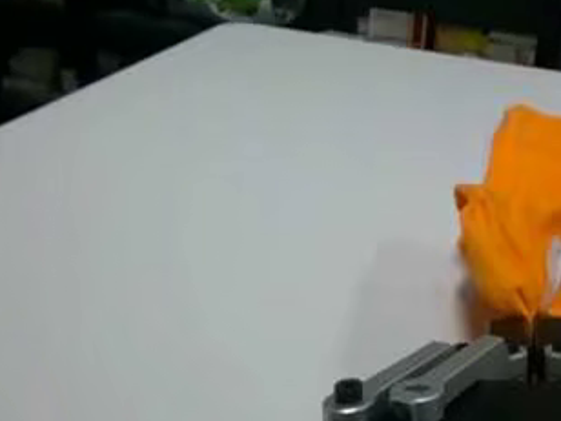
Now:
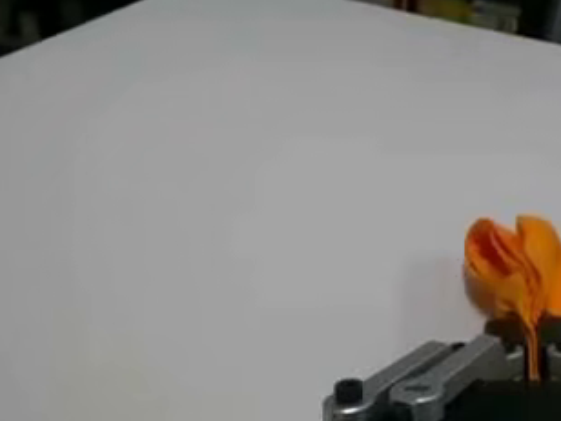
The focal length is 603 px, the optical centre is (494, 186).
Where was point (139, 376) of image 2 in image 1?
[149, 411]
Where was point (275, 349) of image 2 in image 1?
[281, 381]
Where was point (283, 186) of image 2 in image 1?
[293, 223]
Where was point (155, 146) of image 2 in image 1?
[172, 190]
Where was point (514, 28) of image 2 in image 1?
[531, 57]
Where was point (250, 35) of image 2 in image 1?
[265, 79]
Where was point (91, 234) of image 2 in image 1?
[109, 276]
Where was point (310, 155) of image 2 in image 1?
[320, 192]
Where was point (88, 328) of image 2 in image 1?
[102, 367]
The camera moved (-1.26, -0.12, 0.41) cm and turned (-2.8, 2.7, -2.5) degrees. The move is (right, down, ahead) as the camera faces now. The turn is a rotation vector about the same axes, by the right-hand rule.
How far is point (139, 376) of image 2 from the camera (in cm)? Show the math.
Same point in image 1: (149, 411)
Lens distortion: small
Corrected for the turn = (149, 411) rotated by (2.8, -2.7, 2.5) degrees = (107, 368)
Shift in x = 107 - 139 = -32 px
Pixels from centre = 107 - 494 = -387 px
Depth = (focal length * move right - pixels from centre * move ahead) / shift = (603 * (-1.26) - (-387) * 0.41) / (-32) = (-759.78 - (-158.67)) / (-32) = -601.11 / (-32) = 18.8 cm
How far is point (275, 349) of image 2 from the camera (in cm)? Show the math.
Same point in image 1: (281, 381)
Lens distortion: small
Corrected for the turn = (281, 381) rotated by (2.8, -2.7, 2.5) degrees = (244, 342)
Shift in x = 244 - 275 = -31 px
Pixels from centre = 244 - 494 = -250 px
Depth = (focal length * move right - pixels from centre * move ahead) / shift = (603 * (-1.26) - (-250) * 0.41) / (-31) = (-759.78 - (-102.5)) / (-31) = -657.28 / (-31) = 21.2 cm
